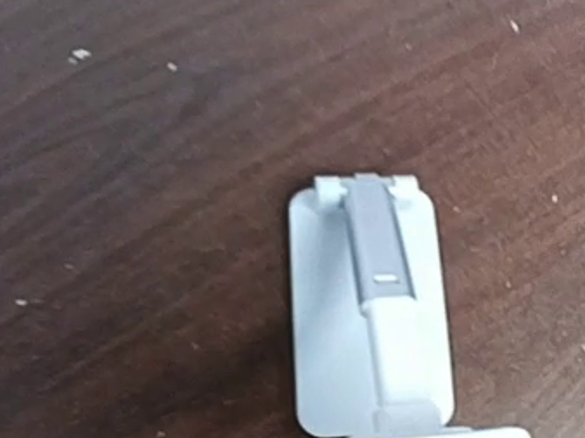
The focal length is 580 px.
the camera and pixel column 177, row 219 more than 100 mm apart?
Yes.
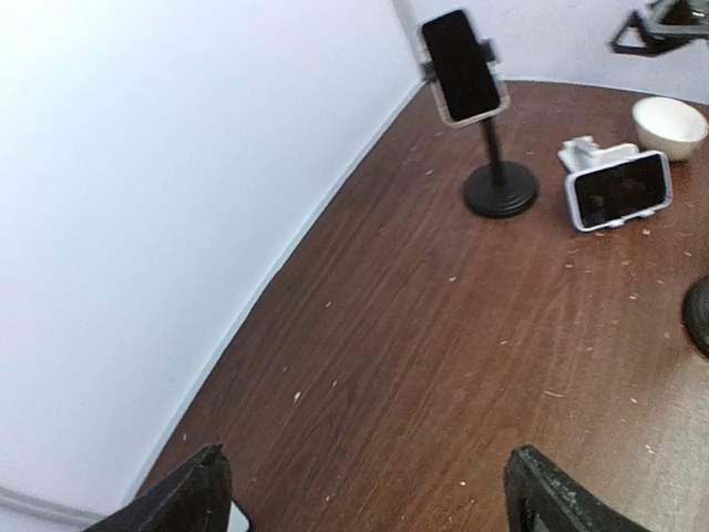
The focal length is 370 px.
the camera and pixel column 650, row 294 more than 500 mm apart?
No.
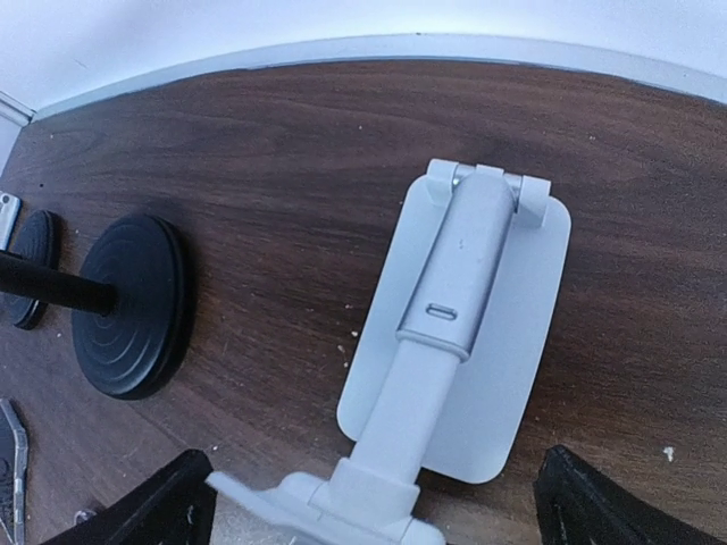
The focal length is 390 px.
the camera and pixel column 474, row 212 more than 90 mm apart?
Yes.
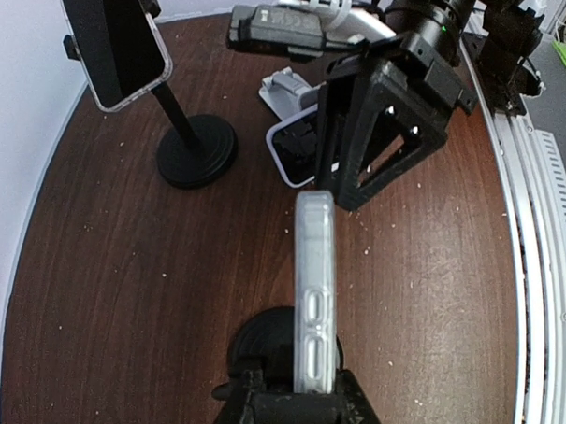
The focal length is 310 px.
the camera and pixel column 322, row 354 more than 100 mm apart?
No.
